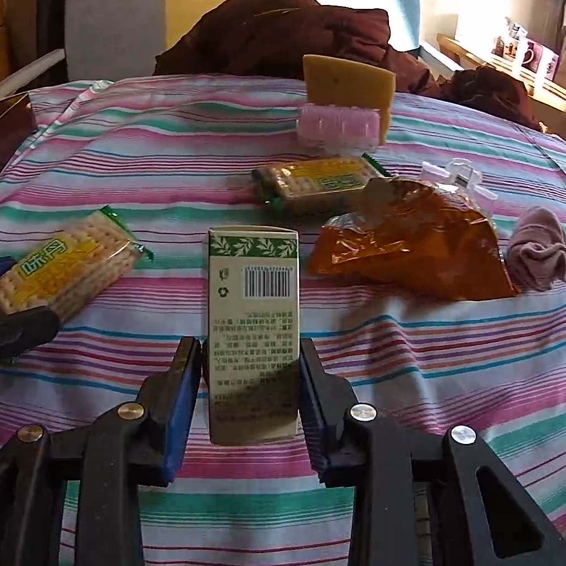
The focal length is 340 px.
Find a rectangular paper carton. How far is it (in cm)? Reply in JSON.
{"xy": [252, 322], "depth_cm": 10.4}
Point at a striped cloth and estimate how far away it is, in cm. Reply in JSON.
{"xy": [441, 366], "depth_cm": 15.0}
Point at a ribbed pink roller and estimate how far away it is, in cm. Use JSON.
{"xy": [338, 126], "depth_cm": 23.7}
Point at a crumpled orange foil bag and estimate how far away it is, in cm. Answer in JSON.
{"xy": [413, 244], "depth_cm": 15.9}
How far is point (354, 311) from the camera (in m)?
0.175
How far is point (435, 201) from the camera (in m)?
0.160
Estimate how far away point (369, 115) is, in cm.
23.2
